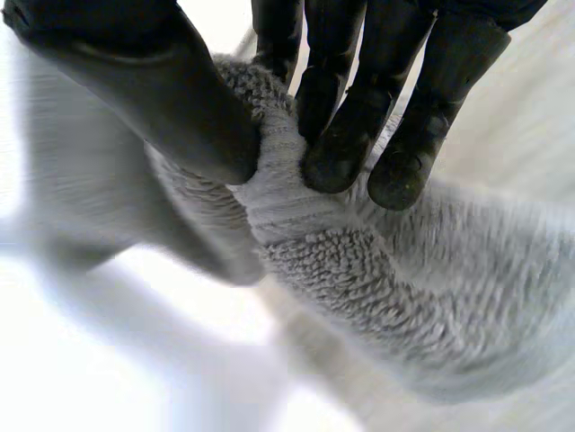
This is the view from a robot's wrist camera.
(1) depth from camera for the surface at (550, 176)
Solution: About 45.8 centimeters.
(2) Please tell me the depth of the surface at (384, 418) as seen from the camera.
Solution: About 50.3 centimeters.
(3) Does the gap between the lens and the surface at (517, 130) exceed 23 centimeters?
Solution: Yes.
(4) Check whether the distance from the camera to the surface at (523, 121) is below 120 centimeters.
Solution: Yes.
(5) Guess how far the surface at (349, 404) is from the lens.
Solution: About 53.4 centimeters.
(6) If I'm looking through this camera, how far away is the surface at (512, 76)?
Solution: About 50.8 centimeters.
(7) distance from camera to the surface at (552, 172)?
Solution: About 45.8 centimeters.
